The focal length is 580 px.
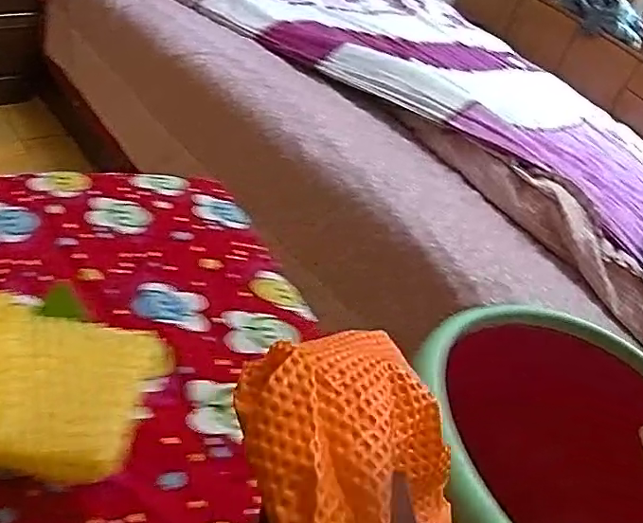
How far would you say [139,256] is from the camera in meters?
0.329

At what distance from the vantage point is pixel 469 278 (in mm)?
714

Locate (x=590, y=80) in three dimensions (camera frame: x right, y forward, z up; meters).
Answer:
(1.400, 2.756, 1.000)

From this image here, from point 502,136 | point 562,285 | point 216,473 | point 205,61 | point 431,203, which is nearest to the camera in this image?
point 216,473

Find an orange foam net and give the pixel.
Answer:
(344, 459)

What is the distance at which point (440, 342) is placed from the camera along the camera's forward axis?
12.77 inches

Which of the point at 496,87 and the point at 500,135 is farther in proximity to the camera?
the point at 496,87

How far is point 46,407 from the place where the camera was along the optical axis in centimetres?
17.5

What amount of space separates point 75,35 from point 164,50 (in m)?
0.426

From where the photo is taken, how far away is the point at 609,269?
72.8 cm

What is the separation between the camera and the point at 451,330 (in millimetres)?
340

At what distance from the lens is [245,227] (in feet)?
1.290

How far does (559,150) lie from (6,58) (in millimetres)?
1473

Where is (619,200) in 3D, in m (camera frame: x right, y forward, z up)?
(0.568, 1.013, 0.131)

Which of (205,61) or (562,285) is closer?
(562,285)

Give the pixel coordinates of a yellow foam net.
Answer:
[22,402]

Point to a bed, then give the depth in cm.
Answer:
(447,118), 94.7 cm

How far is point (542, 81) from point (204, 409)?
6.328ft

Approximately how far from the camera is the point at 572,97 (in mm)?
1919

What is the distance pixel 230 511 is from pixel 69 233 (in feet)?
0.637
